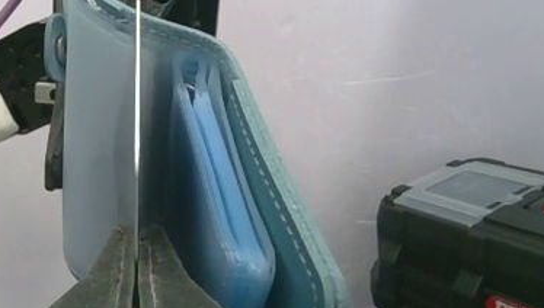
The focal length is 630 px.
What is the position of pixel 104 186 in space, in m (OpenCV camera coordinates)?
(-0.044, 0.009, 0.160)

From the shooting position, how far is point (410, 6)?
2.612 ft

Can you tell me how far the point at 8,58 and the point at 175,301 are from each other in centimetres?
29.9

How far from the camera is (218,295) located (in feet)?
0.36

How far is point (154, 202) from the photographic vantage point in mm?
142

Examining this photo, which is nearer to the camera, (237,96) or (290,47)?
(237,96)

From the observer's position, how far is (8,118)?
36.5cm

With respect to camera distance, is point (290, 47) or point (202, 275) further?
point (290, 47)

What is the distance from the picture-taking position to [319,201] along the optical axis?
84.8cm

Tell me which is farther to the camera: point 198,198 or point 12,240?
point 12,240

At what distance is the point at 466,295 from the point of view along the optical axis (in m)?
0.67

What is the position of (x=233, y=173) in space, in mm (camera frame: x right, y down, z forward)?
(-8, 4, 122)

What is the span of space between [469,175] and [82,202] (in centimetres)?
68.1

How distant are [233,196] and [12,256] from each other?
29.78 inches

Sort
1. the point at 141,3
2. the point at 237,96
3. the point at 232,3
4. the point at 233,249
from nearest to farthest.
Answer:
the point at 233,249, the point at 237,96, the point at 141,3, the point at 232,3

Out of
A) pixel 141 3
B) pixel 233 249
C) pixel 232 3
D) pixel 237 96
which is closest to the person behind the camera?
pixel 233 249

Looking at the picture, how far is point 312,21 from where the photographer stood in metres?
0.78

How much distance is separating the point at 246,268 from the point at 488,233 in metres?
0.59

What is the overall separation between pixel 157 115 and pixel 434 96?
0.73 meters

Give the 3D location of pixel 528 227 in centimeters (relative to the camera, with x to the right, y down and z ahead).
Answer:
(23.9, 7.0, 66.0)

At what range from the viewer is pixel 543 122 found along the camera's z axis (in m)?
0.88

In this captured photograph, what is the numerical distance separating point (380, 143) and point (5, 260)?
51.0 centimetres

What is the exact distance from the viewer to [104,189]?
0.16 metres
